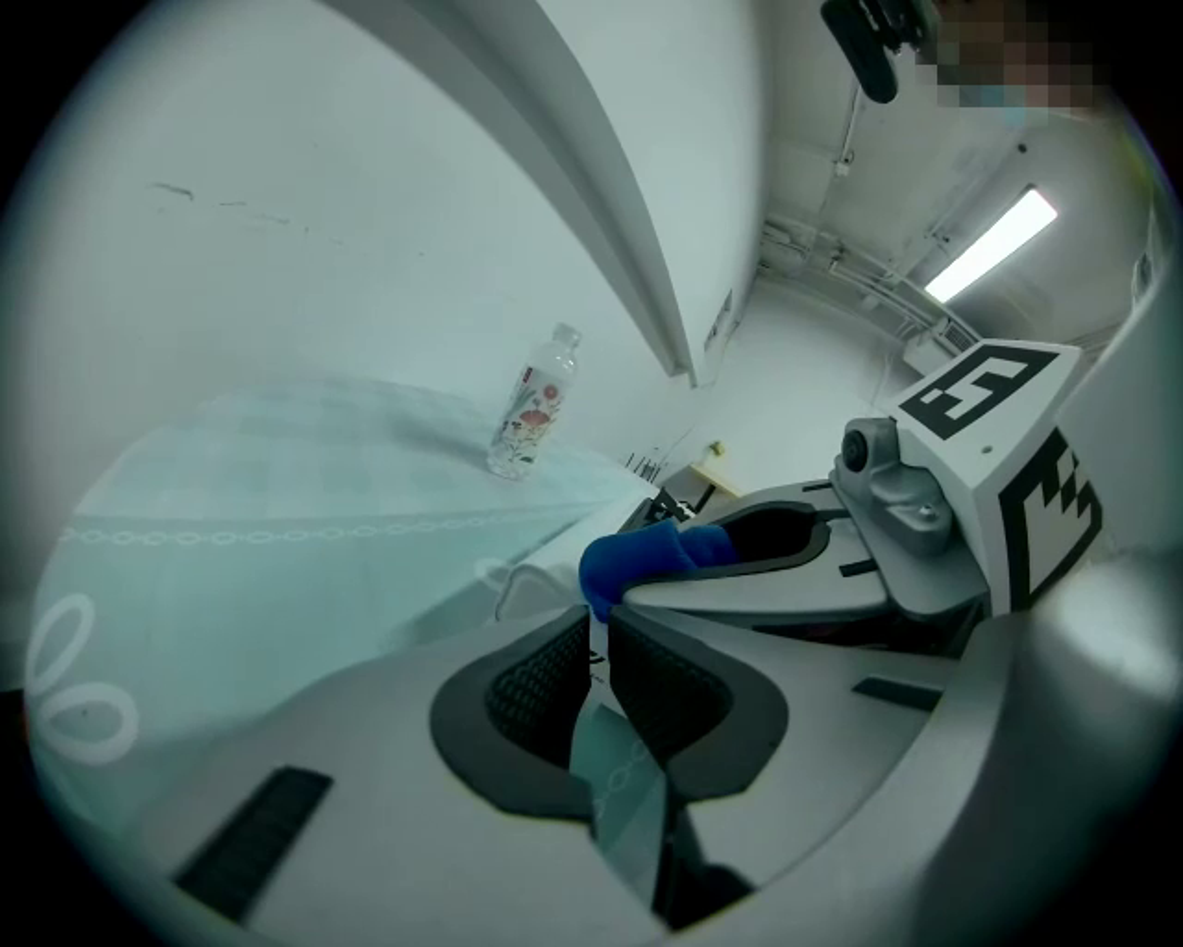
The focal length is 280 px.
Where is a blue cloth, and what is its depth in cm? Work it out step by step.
Pixel: (618, 561)
Opposite edges: (583, 588), (722, 527)
Span in the image = sqrt((722 - 583)^2 + (588 - 527)^2) = 152 px
True span: about 7.3 cm
Depth = focal length * true span / span in the image = 280 * 7.3 / 152 = 13.4 cm
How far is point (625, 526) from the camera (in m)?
0.24
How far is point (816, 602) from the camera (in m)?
0.07
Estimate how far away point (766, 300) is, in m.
2.48
